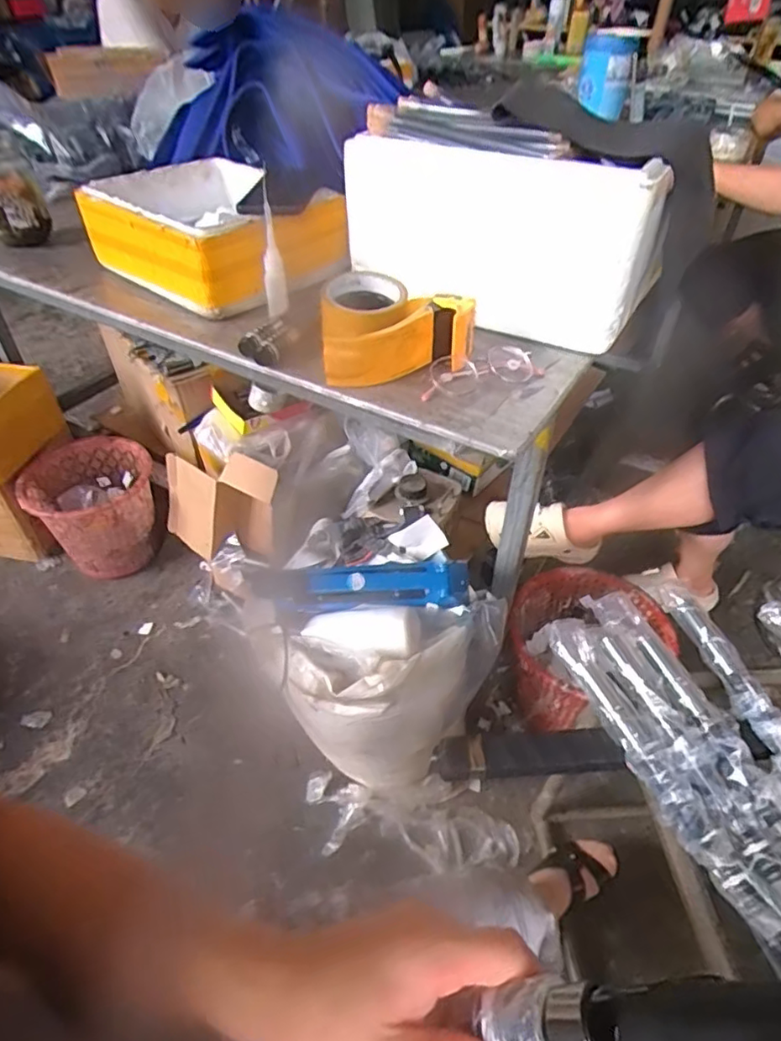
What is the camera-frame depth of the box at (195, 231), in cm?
77.9
